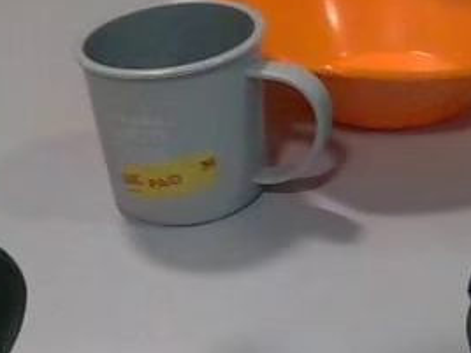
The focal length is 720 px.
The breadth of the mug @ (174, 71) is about 92 mm.
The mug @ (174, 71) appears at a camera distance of 270 mm.
